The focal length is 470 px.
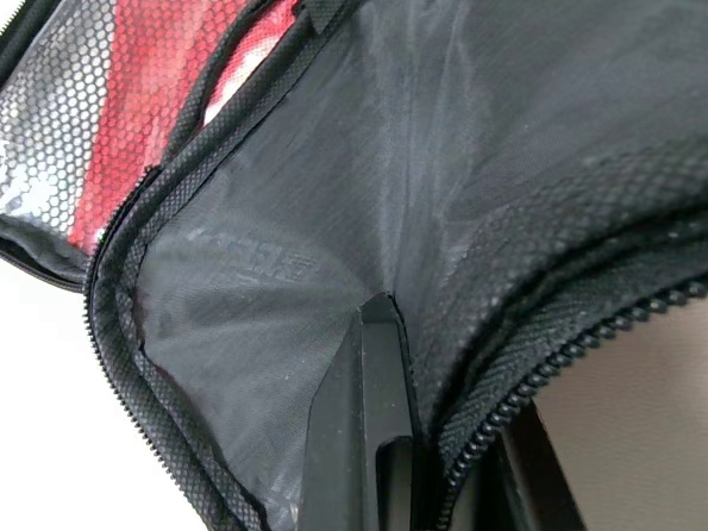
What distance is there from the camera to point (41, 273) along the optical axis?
0.495 feet

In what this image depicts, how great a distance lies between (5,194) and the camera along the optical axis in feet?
0.52

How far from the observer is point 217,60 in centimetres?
12.5

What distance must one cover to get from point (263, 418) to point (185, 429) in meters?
0.02

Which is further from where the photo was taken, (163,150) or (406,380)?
(163,150)

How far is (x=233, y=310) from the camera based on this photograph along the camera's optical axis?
0.12m

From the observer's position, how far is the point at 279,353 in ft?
0.36

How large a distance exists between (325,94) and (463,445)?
8.8cm

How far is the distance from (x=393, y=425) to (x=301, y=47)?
0.10 m

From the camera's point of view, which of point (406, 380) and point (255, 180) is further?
point (255, 180)

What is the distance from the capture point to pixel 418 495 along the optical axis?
61mm

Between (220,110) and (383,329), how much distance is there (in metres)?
0.08

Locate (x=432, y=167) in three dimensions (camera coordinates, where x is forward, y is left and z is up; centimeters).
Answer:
(10.0, -1.7, 2.1)

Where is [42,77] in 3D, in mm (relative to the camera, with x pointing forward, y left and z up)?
(157, 106, 63)

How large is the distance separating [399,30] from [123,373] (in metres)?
0.11

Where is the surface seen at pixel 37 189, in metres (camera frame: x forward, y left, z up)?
(0.156, 0.106, 0.025)

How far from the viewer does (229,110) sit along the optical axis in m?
0.12

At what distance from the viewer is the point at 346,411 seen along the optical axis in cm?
6.5

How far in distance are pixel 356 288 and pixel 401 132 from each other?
0.120ft

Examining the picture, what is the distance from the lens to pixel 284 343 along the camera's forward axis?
110mm

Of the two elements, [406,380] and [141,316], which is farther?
[141,316]
